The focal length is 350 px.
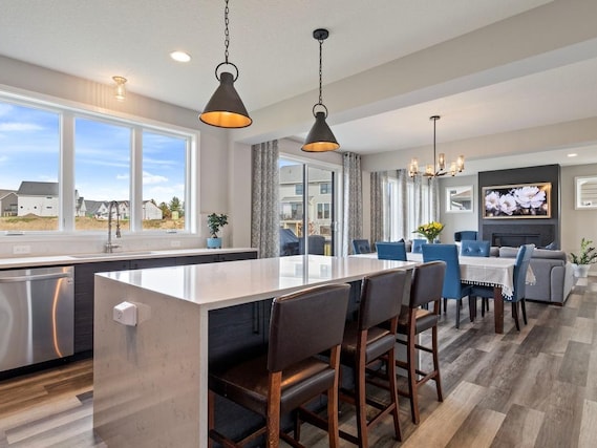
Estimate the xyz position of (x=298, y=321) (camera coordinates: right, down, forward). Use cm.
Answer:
(0, 36, 130)

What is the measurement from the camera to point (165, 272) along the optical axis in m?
2.13

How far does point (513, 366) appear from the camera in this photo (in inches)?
117

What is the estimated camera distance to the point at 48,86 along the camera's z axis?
3.49 meters

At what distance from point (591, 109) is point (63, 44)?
5842 mm

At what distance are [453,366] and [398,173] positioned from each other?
21.1 feet

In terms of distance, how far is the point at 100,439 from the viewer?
2035 millimetres

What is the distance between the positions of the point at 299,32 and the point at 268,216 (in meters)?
2.93

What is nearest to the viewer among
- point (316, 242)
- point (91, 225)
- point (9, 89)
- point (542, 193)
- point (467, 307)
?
point (9, 89)

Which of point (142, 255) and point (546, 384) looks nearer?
point (546, 384)

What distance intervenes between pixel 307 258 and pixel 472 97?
113 inches

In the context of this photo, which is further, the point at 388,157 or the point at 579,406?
the point at 388,157

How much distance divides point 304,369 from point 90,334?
2.69 metres

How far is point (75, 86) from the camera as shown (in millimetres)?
3647

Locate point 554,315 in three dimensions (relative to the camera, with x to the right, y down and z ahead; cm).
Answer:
(351, 125, 465)

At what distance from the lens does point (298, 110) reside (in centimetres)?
403

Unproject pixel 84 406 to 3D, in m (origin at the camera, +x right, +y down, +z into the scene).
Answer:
(-1.46, 1.25, 2.44)

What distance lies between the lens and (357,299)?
2.57 m

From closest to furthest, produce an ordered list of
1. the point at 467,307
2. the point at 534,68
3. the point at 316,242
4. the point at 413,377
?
1. the point at 413,377
2. the point at 534,68
3. the point at 467,307
4. the point at 316,242

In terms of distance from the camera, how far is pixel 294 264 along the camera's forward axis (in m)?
2.52

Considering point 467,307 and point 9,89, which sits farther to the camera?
point 467,307

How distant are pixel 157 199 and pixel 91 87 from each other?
1.40 meters

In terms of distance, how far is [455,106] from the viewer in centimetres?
435
